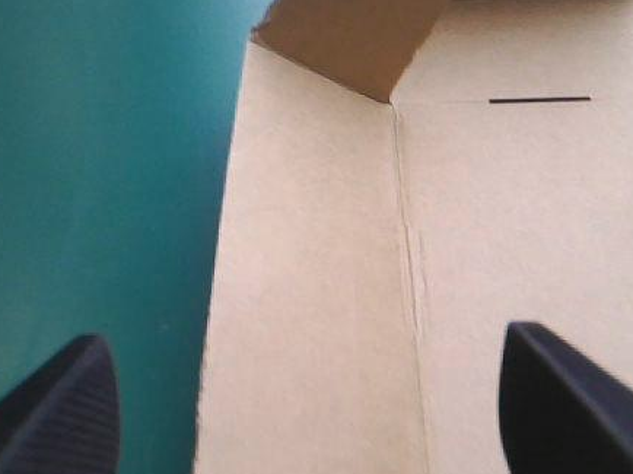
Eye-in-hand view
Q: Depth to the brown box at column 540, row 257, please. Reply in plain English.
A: The z-distance from the camera to the brown box at column 540, row 257 is 35.6 centimetres.
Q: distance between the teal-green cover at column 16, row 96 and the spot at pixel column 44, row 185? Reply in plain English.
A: Between the teal-green cover at column 16, row 96 and the spot at pixel column 44, row 185, the distance is 8.6 centimetres.
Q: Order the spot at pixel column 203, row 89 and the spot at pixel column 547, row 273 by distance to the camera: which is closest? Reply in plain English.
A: Comparing the spot at pixel column 203, row 89 with the spot at pixel column 547, row 273, the nearer to the camera is the spot at pixel column 547, row 273.
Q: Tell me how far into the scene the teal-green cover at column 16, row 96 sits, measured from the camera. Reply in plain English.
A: The photo places the teal-green cover at column 16, row 96 at a depth of 44.6 centimetres.
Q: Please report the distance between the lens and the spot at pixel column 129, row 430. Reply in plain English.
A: The depth at the spot at pixel column 129, row 430 is 30.4 centimetres.
